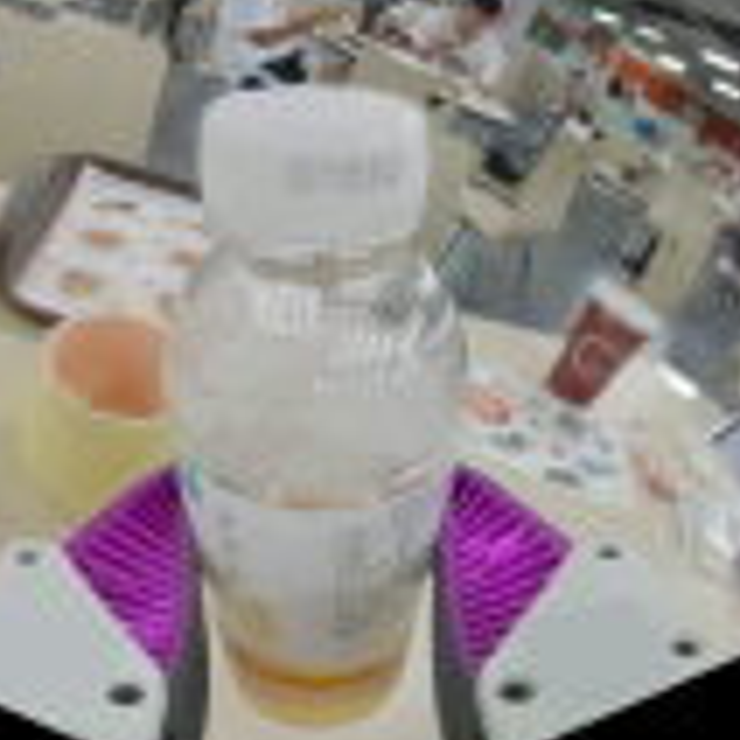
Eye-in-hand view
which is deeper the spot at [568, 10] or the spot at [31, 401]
spot at [568, 10]
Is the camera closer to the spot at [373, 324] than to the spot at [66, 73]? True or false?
true
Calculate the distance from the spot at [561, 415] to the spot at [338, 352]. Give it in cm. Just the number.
59.3
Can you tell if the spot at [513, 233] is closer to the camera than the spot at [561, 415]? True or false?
false
